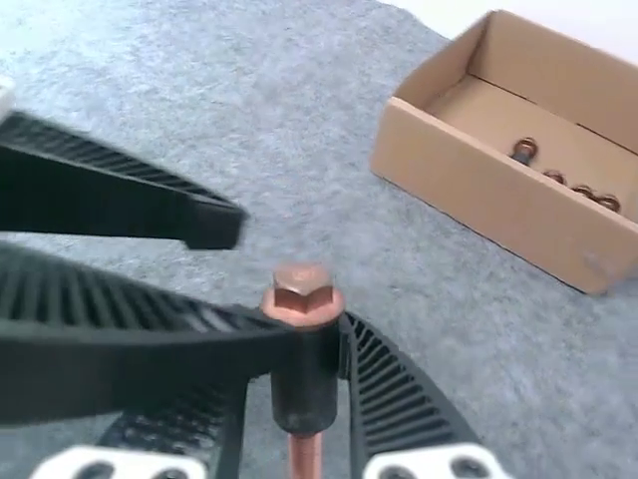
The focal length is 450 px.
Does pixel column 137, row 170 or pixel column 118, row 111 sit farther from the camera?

The more distant is pixel column 118, row 111.

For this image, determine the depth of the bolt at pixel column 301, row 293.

That's 4.3 inches.

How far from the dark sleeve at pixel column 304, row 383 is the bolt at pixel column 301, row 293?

Looks like 1.1 inches.

